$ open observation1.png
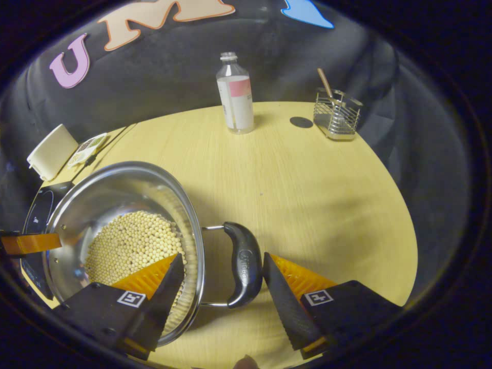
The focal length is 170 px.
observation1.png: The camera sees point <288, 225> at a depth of 20 centimeters.
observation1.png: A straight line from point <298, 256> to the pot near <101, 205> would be 30 centimeters long.
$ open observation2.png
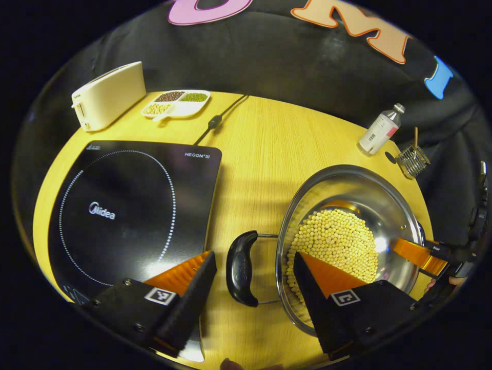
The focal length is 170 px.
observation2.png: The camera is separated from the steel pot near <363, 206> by 21 centimeters.
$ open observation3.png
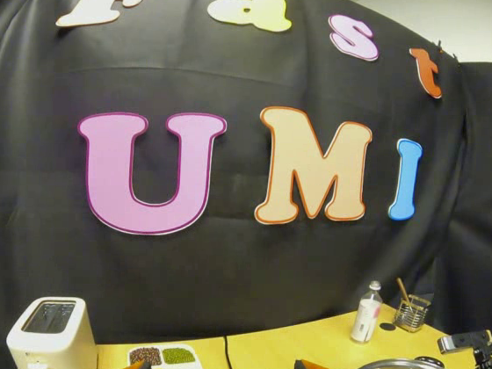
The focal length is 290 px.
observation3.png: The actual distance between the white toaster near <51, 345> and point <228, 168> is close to 50 centimeters.
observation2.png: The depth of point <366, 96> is 31 centimeters.
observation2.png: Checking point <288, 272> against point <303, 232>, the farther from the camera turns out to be point <303, 232>.
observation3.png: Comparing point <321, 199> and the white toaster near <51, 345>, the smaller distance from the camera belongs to the white toaster near <51, 345>.
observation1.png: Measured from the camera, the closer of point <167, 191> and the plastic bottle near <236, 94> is point <167, 191>.
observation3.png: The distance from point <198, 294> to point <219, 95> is 50 centimeters.
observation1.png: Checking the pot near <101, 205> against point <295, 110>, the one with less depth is the pot near <101, 205>.
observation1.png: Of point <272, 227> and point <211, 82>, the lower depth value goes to point <272, 227>.
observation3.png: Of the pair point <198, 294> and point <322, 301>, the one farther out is point <322, 301>.
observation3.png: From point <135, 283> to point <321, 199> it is 48 centimeters.
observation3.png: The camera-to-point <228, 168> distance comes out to 59 centimeters.
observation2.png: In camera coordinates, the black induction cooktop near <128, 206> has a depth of 14 centimeters.
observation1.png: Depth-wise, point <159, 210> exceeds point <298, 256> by 3 centimeters.
